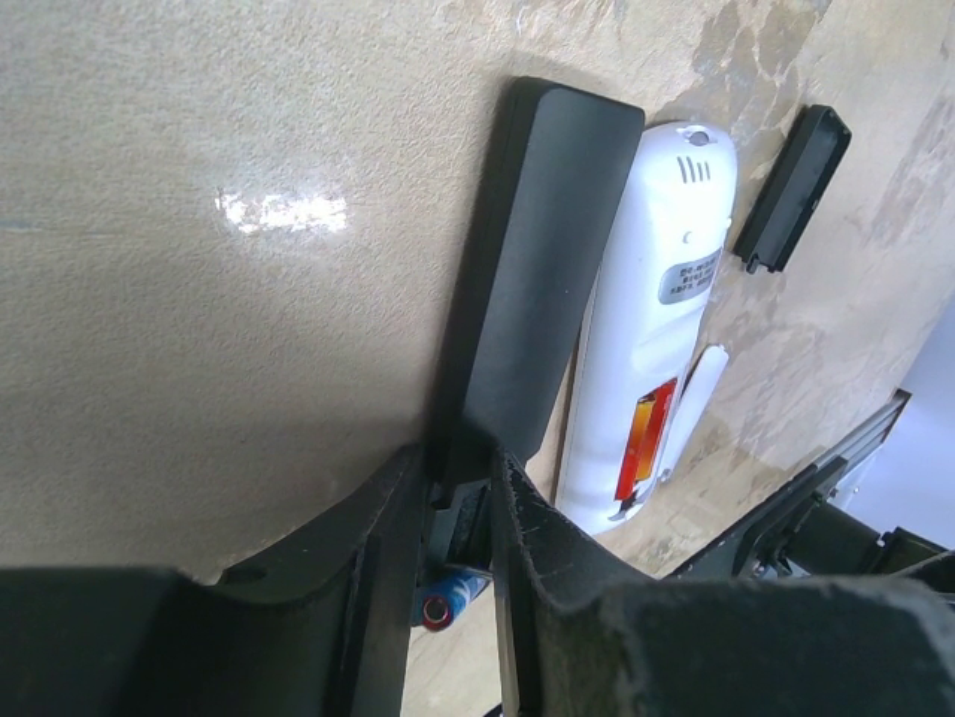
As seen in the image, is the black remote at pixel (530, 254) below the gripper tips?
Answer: No.
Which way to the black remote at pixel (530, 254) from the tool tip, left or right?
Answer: For the black remote at pixel (530, 254), it's right.
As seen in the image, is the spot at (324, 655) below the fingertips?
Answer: Yes.
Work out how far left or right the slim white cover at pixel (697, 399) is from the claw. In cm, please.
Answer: Should be 10.0 cm to the right.
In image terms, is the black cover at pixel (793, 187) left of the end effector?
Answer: no
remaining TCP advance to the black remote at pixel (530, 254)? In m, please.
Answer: Looks like 0.020 m.
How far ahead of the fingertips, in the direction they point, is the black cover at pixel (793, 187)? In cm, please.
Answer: 10.7 cm.
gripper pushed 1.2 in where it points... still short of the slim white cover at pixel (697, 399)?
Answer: yes
